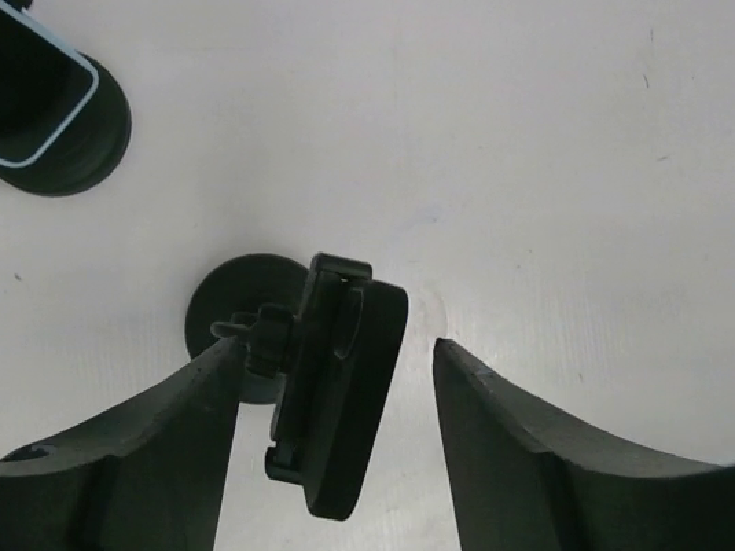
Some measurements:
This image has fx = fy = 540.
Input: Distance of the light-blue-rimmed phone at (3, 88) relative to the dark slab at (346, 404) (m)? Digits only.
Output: 0.239
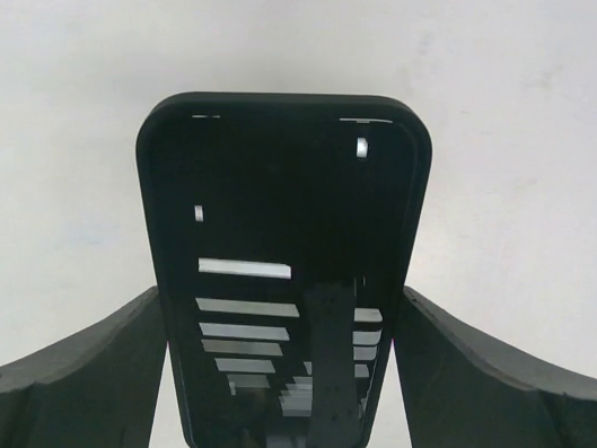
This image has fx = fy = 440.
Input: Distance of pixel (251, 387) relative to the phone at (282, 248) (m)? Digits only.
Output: 0.060
